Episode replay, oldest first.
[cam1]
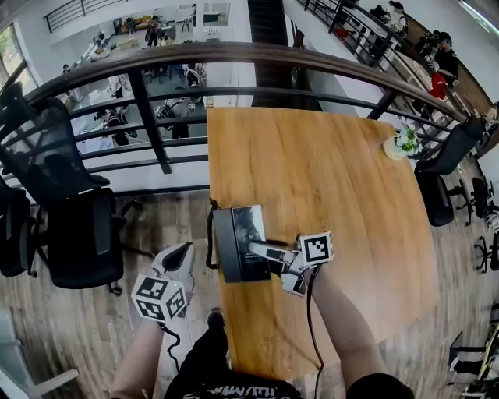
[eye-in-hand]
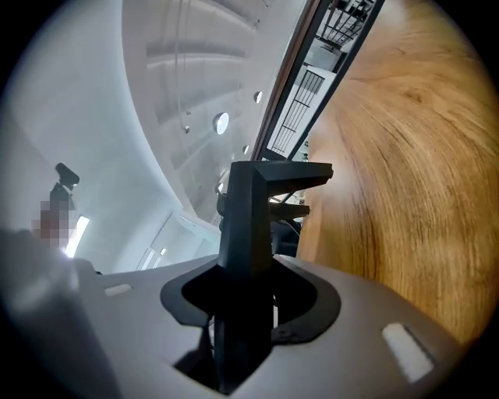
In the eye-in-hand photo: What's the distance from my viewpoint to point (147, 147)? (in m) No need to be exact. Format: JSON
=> {"result_m": 1.1}
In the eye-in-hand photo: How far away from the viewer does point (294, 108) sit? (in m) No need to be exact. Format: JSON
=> {"result_m": 4.5}
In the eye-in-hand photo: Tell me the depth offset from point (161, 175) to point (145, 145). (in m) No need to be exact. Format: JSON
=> {"result_m": -0.5}
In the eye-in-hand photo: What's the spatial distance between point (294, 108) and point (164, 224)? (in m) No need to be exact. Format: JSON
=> {"result_m": 6.8}
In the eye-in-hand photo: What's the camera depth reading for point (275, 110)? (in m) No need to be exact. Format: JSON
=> {"result_m": 0.5}
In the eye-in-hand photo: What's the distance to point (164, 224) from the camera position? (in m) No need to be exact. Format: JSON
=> {"result_m": 2.6}
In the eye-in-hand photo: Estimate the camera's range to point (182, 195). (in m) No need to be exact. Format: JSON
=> {"result_m": 2.3}
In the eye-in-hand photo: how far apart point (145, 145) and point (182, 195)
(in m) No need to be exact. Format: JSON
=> {"result_m": 1.3}
